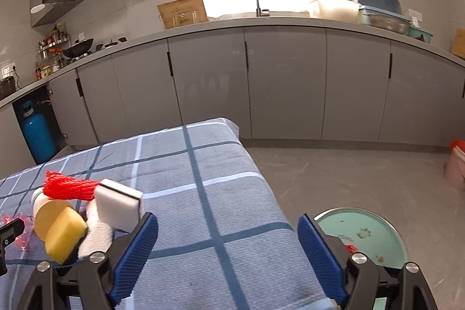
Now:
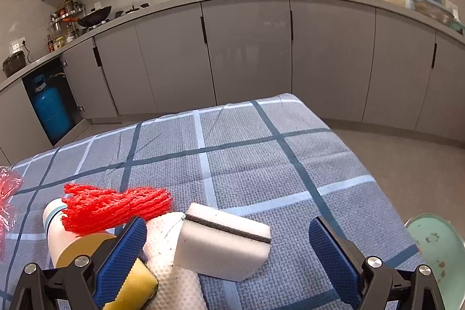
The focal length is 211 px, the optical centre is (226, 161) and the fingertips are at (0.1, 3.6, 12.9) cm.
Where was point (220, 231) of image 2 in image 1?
[114, 192]
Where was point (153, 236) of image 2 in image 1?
[92, 206]
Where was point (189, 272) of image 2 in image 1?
[106, 225]
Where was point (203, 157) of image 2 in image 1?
[136, 165]
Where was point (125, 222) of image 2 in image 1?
[77, 195]
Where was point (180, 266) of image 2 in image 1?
[101, 221]
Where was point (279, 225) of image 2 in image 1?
[168, 204]
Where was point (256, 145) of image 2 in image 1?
[172, 156]
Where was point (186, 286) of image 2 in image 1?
[103, 233]
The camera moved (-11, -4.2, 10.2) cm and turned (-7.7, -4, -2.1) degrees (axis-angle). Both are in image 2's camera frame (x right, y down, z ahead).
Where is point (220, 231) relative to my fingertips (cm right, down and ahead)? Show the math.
Same point in image 1: (114, 192)
Lens distortion: too large to triangulate
Depth ≈ 12.2 cm
Right of the camera ≈ -0.4 cm
Down from the camera ≈ 4.2 cm
Offset = (right, down, depth) - fingertips = (-0.4, 4.2, 12.2) - (0.1, 3.6, 12.9) = (-0.5, 0.6, -0.7) cm
Between the fingers? yes
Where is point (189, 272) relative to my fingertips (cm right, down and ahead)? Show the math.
Same point in image 1: (106, 225)
Lens distortion: noticeable, but triangulation still works here
With the camera's turn undone = (106, 225) rotated by (7.7, 4, 2.1) degrees = (126, 190)
Parallax in y = 190 - 272 = -82 px
Pixels from centre = 190 - 161 = 29 px
Depth = (focal length * move down - pixels from centre * move ahead) / parallax = (211 * (-4.2) - 29 * 10.2) / (-82) = (-886.2 - 295.8) / (-82) = -1182 / (-82) = 14.4 cm
Right of the camera ≈ -2.8 cm
Down from the camera ≈ 8.5 cm
Offset = (right, down, depth) - fingertips = (-2.8, 8.5, 14.4) - (0.1, 3.6, 12.9) = (-2.9, 4.9, 1.5) cm
Between the fingers? no
